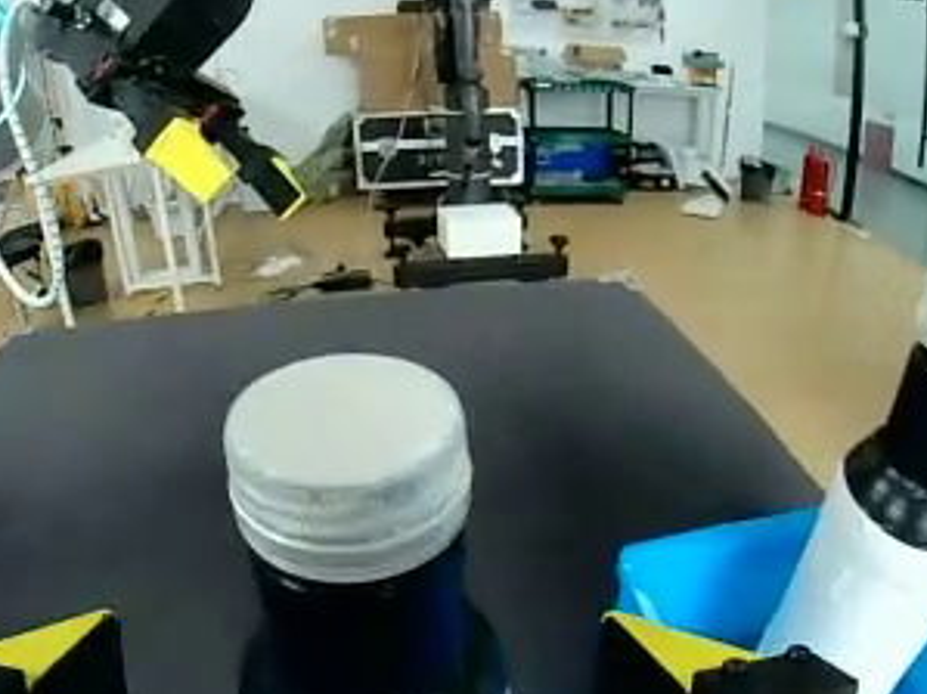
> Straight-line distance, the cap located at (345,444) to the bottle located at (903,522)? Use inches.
approx 6.6 in
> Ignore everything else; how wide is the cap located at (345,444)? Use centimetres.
3.6 cm
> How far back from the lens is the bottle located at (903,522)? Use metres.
0.147 m.
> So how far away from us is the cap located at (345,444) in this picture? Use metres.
Its depth is about 0.099 m.
